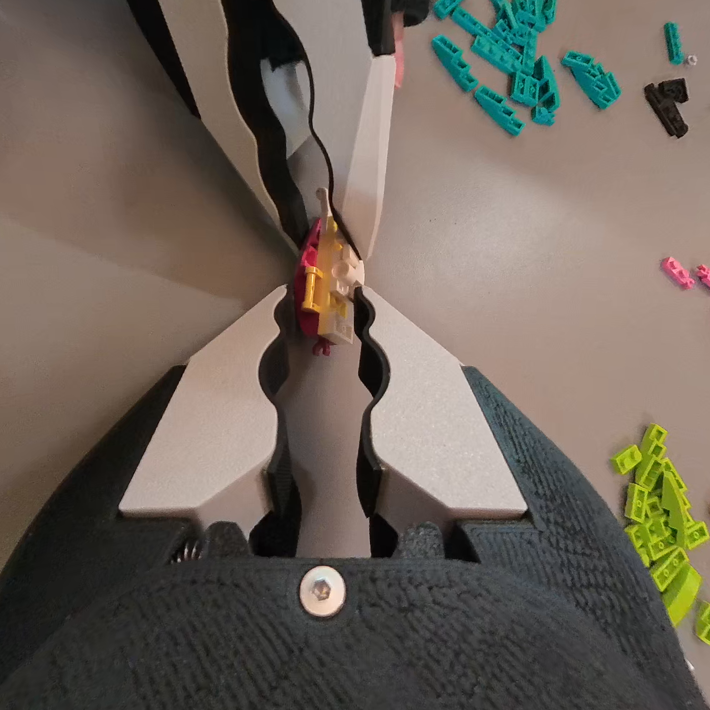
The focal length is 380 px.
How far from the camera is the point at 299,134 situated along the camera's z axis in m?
0.151

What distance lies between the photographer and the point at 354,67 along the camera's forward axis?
3.85 inches

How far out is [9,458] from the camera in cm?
11.6

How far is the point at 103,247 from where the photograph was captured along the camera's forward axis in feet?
0.432

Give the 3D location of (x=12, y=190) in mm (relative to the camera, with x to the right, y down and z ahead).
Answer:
(-122, -59, 123)

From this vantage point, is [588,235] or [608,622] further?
[588,235]

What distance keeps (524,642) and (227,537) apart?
0.136 ft

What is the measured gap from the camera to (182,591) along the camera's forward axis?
51 mm

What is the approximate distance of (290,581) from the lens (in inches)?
2.09

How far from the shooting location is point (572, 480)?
0.073 metres

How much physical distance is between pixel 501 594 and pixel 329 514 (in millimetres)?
106

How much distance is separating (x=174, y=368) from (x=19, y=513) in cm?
7.9

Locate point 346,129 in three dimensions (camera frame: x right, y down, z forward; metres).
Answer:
(-0.003, -0.067, 0.108)

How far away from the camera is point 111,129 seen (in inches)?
5.37

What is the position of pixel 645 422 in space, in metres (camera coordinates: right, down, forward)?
(0.150, 0.033, 0.217)

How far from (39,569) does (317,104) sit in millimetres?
122

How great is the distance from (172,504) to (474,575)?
1.88 inches

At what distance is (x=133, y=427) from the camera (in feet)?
0.253
